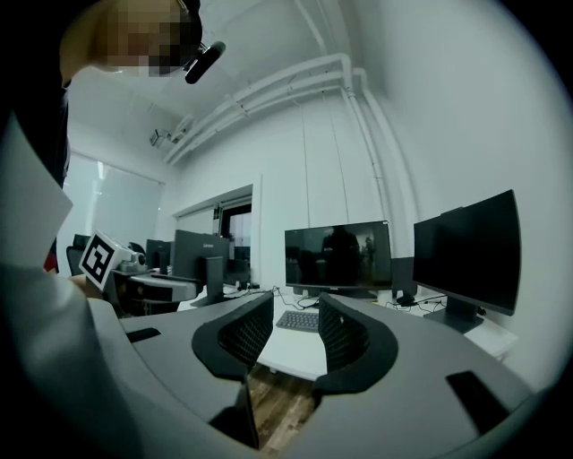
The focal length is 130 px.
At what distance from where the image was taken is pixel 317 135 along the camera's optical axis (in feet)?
3.833

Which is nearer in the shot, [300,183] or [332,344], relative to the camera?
[332,344]

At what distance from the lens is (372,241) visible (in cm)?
65.2

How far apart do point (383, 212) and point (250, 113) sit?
1915mm

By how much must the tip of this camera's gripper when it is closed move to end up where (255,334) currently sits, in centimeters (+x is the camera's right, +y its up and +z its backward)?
(-1.6, -1.5, 3.6)

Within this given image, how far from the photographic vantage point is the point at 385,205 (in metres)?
0.794

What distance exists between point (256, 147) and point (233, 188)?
1.890 feet

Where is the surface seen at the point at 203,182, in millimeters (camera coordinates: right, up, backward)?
(-1389, 712, -1852)

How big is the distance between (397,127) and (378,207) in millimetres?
823

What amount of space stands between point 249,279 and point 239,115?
1994mm

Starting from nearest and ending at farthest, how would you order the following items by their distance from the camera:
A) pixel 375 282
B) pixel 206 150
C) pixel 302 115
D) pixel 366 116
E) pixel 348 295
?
pixel 375 282 → pixel 348 295 → pixel 366 116 → pixel 302 115 → pixel 206 150

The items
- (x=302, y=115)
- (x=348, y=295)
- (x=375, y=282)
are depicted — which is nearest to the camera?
(x=375, y=282)

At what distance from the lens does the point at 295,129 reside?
1.290m

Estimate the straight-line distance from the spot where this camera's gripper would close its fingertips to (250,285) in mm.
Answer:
1062

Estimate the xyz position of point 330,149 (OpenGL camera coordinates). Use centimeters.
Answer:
(35.0, 70.6, -109.6)

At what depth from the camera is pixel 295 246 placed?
2.777 ft

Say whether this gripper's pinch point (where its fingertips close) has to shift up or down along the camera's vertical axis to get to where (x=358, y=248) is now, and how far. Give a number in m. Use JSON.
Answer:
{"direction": "down", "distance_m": 0.061}

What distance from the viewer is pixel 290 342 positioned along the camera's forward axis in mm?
407

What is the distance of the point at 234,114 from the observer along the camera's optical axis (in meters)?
1.406

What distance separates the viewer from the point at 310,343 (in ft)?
1.300

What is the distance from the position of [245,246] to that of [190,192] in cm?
155.6

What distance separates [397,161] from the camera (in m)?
0.783

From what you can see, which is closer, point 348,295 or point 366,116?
point 348,295

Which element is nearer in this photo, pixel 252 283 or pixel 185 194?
pixel 252 283

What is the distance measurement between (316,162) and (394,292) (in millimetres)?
1150

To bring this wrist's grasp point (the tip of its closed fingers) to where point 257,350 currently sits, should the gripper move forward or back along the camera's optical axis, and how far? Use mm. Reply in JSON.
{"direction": "back", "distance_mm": 36}

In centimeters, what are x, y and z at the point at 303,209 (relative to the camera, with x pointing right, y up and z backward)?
(9.3, 15.3, -111.5)
